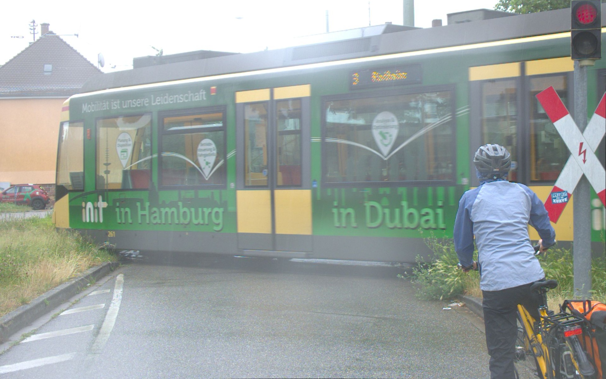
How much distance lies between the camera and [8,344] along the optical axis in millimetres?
9326

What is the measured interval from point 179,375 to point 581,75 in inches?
249

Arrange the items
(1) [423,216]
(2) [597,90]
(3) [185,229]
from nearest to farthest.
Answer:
(2) [597,90] → (1) [423,216] → (3) [185,229]

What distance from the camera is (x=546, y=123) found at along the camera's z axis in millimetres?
9809

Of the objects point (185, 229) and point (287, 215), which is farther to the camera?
point (185, 229)

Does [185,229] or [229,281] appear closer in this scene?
[229,281]

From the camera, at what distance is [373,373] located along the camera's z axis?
8130 millimetres

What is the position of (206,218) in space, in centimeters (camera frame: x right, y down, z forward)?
(-148, 51, 1688)

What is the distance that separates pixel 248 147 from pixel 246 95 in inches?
30.7

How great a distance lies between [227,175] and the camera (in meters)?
16.4

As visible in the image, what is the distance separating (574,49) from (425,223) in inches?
116

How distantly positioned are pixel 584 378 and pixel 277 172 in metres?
11.6

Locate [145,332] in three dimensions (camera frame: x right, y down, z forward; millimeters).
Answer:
(-1449, 1358, 10102)

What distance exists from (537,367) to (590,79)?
715 centimetres

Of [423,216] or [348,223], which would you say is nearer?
[423,216]

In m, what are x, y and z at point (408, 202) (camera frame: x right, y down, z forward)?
(1.39, 0.21, 14.02)

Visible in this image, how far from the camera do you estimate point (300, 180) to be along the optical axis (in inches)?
604

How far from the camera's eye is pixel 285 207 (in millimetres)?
15662

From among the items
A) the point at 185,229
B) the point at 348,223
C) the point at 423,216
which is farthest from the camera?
the point at 185,229

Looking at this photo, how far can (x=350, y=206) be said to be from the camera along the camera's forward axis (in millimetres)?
14703

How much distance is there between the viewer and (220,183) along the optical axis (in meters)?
16.7

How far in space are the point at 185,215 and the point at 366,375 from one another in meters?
9.34

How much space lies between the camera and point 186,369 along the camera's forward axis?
8.41m
